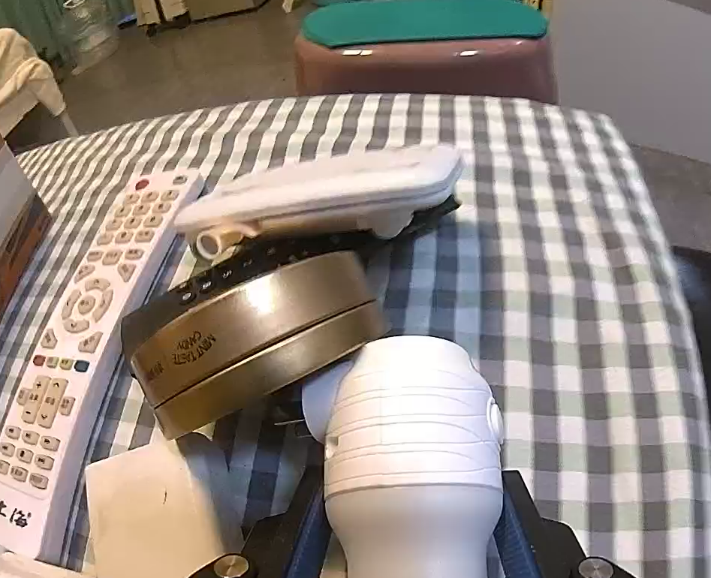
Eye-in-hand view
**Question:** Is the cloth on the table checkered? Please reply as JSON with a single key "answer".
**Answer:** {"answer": "yes"}

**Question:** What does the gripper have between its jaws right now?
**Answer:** It has a white, rounded plastic object with wavy ridges around it.

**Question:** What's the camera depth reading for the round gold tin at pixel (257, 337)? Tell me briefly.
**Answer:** Maybe 0.105 meters.

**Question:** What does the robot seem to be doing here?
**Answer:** It seems to be picking up or moving an object among the clutter on a table.

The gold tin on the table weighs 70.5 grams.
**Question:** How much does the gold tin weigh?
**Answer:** The gold tin weighs 70.5 grams.

